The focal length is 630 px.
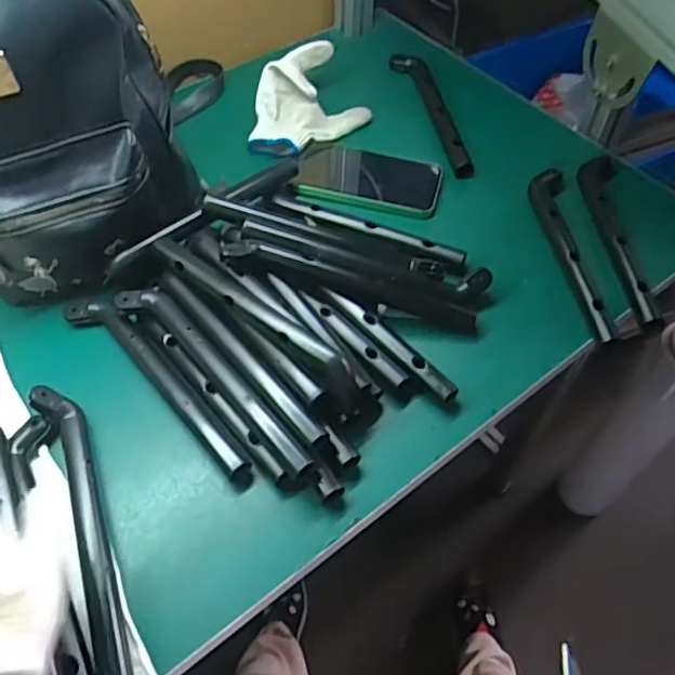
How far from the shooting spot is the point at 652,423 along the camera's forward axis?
104.0cm

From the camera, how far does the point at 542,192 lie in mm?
693

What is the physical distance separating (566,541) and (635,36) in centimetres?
99.6

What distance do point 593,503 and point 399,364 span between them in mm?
903

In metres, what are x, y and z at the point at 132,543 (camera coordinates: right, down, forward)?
(-0.158, 0.159, 0.489)

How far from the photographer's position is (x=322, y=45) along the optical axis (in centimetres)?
79.1

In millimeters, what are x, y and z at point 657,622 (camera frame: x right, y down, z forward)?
(614, 547, 1215)

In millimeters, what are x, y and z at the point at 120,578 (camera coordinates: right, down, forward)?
(-161, 179, 470)

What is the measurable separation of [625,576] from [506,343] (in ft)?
2.966

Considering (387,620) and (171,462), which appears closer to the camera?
(171,462)

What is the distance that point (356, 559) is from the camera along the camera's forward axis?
1.195m

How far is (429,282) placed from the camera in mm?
617

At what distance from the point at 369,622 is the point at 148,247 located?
0.856 metres

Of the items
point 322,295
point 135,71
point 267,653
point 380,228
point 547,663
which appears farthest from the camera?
point 547,663

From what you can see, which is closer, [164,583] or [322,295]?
[164,583]

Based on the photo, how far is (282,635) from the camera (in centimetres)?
103.4

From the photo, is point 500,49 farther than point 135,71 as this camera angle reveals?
Yes

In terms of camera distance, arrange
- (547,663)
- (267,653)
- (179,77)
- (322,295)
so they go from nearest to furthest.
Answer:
(322,295), (179,77), (267,653), (547,663)

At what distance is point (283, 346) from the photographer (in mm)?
529

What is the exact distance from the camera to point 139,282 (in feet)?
1.997

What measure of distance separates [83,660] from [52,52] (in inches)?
16.96

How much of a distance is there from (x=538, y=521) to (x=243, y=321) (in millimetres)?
1021

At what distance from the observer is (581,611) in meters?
1.294
